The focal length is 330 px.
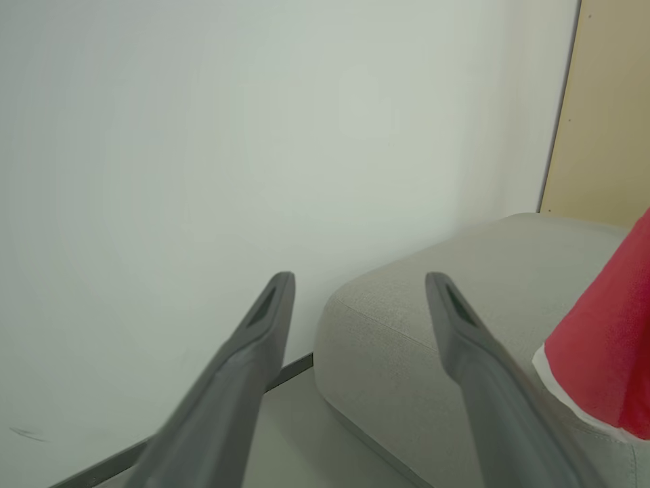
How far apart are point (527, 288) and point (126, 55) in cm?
77.8

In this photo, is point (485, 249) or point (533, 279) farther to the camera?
point (485, 249)

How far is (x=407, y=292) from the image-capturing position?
1.969 ft

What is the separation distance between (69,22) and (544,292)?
2.828 feet

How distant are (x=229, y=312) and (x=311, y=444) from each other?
1.140 ft

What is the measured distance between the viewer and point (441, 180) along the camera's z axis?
3.454 feet

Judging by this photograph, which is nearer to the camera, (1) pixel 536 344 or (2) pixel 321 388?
(1) pixel 536 344

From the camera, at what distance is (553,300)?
1.728 ft

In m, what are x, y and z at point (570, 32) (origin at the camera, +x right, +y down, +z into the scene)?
(1.069, -0.933, 1.314)

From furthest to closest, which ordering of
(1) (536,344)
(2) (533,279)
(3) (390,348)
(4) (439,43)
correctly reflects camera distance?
1. (4) (439,43)
2. (2) (533,279)
3. (3) (390,348)
4. (1) (536,344)

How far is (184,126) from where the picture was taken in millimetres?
610

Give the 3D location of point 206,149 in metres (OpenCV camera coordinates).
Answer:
(-0.214, -0.173, 0.640)

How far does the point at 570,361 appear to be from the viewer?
1.083 feet

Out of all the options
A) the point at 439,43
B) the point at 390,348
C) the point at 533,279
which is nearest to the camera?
the point at 390,348

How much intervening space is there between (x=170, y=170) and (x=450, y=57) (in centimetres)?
82.3

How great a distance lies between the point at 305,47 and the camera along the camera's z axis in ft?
2.254

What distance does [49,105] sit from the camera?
1.666ft

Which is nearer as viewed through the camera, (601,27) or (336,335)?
(336,335)

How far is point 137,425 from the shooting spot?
68.3cm

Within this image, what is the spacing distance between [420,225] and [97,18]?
2.889ft

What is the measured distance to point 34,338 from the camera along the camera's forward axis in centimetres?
55.8

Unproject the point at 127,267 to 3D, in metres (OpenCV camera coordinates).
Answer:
(-0.343, 0.042, 0.613)

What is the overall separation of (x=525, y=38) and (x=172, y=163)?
1.277m
